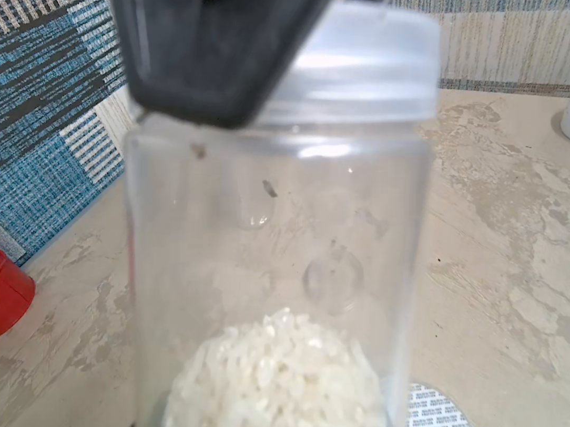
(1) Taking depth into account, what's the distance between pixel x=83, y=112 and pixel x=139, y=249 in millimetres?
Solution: 586
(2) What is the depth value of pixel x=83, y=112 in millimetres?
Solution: 558
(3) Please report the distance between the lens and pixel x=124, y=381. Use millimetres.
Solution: 354
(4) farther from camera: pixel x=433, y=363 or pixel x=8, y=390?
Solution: pixel x=8, y=390
